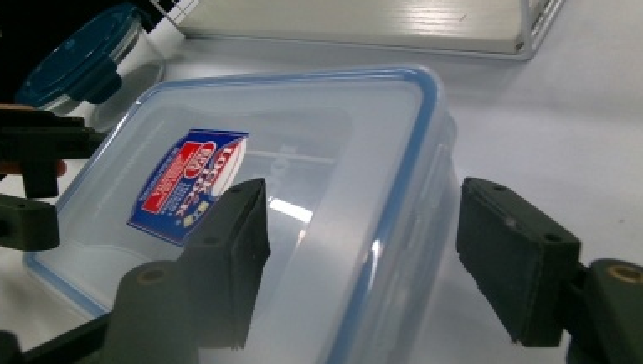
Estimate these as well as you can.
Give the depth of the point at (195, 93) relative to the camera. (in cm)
approx. 19.0 cm
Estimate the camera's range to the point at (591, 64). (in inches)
approx. 6.7 in
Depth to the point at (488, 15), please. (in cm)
approx. 20.1 cm
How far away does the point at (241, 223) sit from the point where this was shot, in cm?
approx. 7.7 cm
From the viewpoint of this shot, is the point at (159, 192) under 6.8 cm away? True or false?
false
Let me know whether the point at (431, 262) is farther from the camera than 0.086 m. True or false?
true
